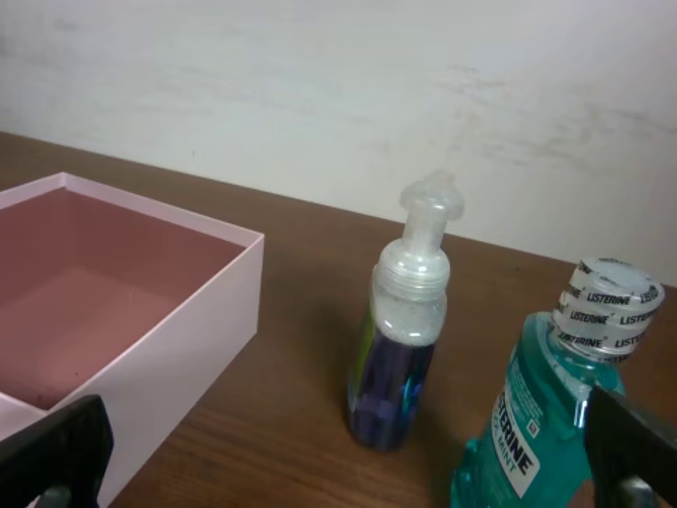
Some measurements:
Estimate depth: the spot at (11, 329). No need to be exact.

34 cm

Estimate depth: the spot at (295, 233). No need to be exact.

56 cm

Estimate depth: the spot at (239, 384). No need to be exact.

33 cm

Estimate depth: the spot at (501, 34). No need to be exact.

50 cm

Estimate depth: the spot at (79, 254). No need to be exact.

41 cm

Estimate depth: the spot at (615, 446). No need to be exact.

8 cm

